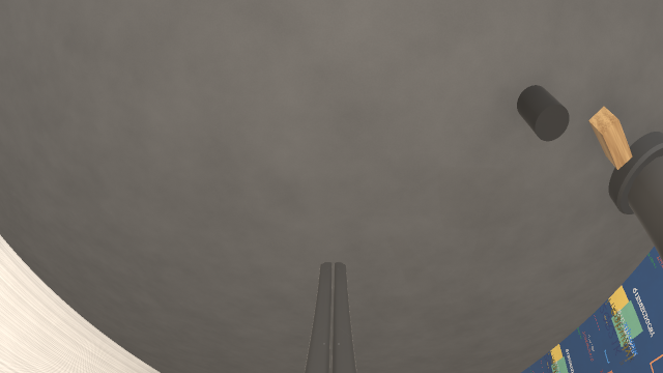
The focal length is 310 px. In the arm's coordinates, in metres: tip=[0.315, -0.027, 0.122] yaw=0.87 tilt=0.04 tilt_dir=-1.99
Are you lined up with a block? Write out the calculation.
Block: pixel (611, 137)
Going straight down, the gripper lands at: (341, 144)
Gap right in the picture ≈ 0.201 m
Gap up in the picture ≈ 0.039 m
Picture right, in the arm's axes = (cos(yaw), sin(yaw)) = (cos(0.87), sin(0.87)) = (0.645, 0.764)
Picture up, in the arm's axes = (-sin(yaw), cos(yaw)) = (-0.764, 0.645)
Move = gap right × picture right + gap up × picture up = 0.201 × (0.645, 0.764) + 0.039 × (-0.764, 0.645) = (0.100, 0.179) m
Goal = tip + move = (0.315, -0.027) + (0.100, 0.179) = (0.415, 0.152) m
Distance to move = √(0.100² + 0.179²) = 0.205 m
Lined up (within 0.02 m)? 0.205 ≥ 0.02, so no
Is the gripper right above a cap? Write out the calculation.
Cap: pixel (543, 113)
Going straight down, the gripper lands at: (341, 144)
Gap right in the picture ≈ 0.121 m
Gap up in the picture ≈ 0.051 m
Picture right, in the arm's axes = (cos(yaw), sin(yaw)) = (cos(0.87), sin(0.87)) = (0.645, 0.764)
Picture up, in the arm's axes = (-sin(yaw), cos(yaw)) = (-0.764, 0.645)
Move = gap right × picture right + gap up × picture up = 0.121 × (0.645, 0.764) + 0.051 × (-0.764, 0.645) = (0.039, 0.125) m
Goal = tip + move = (0.315, -0.027) + (0.039, 0.125) = (0.354, 0.098) m
Distance to move = √(0.039² + 0.125²) = 0.131 m
Lined up (within 0.02 m)? 0.131 ≥ 0.02, so no
